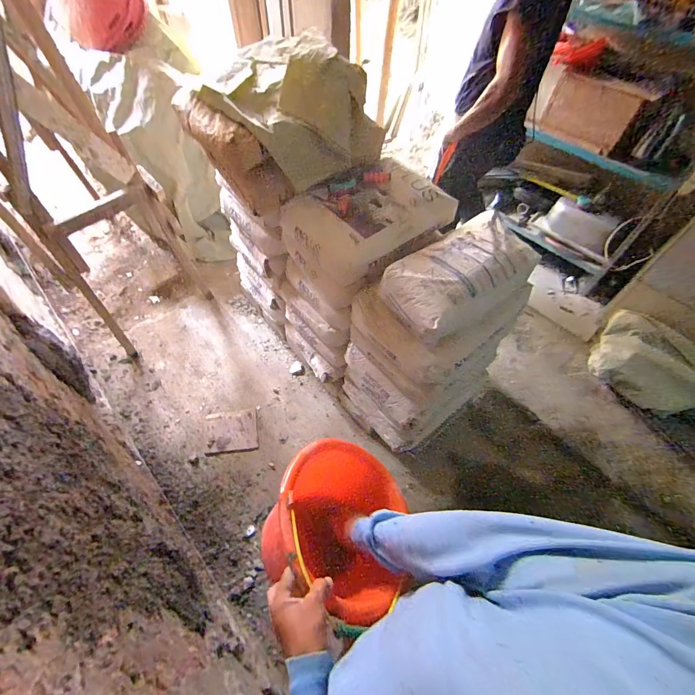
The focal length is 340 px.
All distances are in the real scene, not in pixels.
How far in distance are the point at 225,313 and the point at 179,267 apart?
18.09 inches

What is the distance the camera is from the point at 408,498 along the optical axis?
4.675ft

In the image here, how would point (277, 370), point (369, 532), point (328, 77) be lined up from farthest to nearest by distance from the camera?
point (277, 370), point (328, 77), point (369, 532)

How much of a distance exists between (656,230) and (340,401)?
167.2 centimetres

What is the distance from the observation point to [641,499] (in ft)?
4.632

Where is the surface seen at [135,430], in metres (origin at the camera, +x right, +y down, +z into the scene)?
(-0.929, 0.365, 1.493)

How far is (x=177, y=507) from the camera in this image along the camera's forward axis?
1.305 metres

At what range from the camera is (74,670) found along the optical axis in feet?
1.541

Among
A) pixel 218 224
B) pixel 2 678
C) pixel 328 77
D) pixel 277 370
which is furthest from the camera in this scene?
pixel 218 224

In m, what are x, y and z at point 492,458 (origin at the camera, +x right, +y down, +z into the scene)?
(0.602, 0.460, 1.420)

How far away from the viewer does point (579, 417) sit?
1.632 metres

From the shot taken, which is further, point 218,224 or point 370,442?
point 218,224

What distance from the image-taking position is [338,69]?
1.032 m

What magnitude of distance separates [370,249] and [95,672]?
1090mm

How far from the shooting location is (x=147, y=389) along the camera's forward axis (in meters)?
1.617

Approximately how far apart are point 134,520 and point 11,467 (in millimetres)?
387

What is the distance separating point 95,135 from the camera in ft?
3.866

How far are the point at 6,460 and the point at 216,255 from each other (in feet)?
5.715

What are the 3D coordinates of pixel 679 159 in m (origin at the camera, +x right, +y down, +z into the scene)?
(1.384, -0.783, 1.424)

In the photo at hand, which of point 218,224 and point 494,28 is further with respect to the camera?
point 218,224

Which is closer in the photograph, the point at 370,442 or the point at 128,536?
the point at 128,536

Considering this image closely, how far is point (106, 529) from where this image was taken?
0.788 metres

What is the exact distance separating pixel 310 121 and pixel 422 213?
1.564ft
